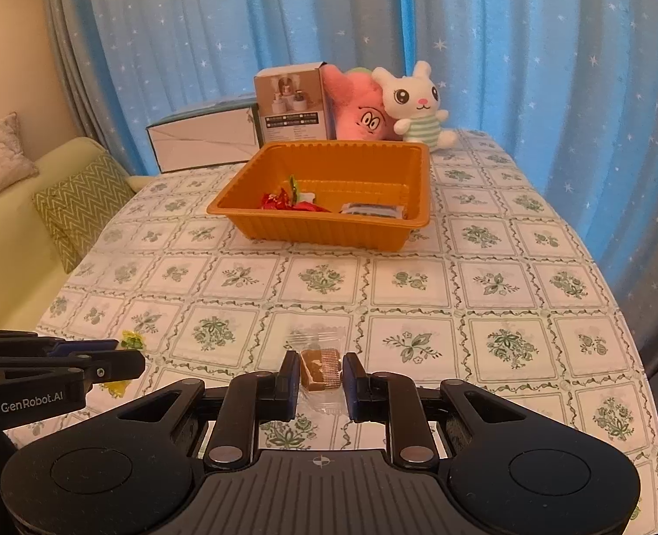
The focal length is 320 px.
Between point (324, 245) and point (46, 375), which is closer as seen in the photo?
point (46, 375)

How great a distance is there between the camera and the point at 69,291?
16.03 inches

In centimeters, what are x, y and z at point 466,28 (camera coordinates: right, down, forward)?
(32.0, -55.6, 55.4)

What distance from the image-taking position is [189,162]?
2.221 feet

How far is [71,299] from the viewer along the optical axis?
39.5 centimetres

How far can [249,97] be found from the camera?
660 millimetres

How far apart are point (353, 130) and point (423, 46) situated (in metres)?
0.317

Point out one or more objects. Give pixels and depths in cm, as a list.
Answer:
- brown sweet (320, 369): 12.5 cm

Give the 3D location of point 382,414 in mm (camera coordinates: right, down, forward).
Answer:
(16, 43, 88)

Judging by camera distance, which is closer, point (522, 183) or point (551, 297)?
point (551, 297)

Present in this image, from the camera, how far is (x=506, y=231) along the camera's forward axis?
0.405 m

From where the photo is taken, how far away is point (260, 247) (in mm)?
434

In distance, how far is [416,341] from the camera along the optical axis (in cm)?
29.6

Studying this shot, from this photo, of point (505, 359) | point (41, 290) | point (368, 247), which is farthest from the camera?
point (41, 290)

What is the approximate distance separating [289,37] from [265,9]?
0.480ft

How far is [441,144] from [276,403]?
0.623 meters

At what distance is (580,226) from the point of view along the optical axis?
74.0 cm

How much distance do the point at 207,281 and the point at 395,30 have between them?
69.4 cm
